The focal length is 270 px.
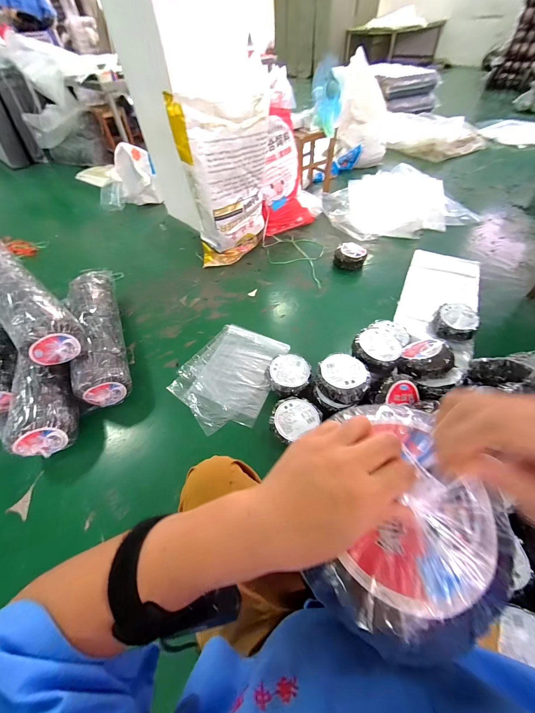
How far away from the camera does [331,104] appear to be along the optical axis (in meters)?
1.62

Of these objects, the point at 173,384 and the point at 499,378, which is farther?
the point at 173,384

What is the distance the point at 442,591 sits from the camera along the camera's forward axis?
17.9 cm

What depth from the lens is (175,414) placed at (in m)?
1.05

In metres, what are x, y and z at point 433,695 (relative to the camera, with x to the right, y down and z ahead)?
(0.124, 0.252, 0.199)

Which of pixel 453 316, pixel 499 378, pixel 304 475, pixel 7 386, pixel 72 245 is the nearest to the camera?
pixel 304 475

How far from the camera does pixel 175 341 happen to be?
1271 millimetres

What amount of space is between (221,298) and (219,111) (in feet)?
2.67

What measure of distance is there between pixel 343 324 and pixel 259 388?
0.57 m

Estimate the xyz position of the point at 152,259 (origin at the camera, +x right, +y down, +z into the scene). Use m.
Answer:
(-0.744, -0.628, 1.730)

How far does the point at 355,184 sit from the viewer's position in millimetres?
2118

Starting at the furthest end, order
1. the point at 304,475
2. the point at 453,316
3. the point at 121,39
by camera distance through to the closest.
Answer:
1. the point at 121,39
2. the point at 453,316
3. the point at 304,475

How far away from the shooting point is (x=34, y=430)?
834mm

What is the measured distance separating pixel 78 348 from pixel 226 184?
972mm

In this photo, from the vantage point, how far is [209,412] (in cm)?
103.4

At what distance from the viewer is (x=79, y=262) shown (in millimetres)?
1773

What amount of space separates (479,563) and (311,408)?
0.76 metres

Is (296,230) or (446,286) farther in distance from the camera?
(296,230)

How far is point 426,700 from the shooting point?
19.4 cm

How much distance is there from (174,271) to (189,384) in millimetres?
830

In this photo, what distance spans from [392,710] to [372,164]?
2933mm

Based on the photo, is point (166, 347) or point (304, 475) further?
point (166, 347)

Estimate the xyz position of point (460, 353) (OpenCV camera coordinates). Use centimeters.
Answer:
(86.6, -1.5, 120.2)
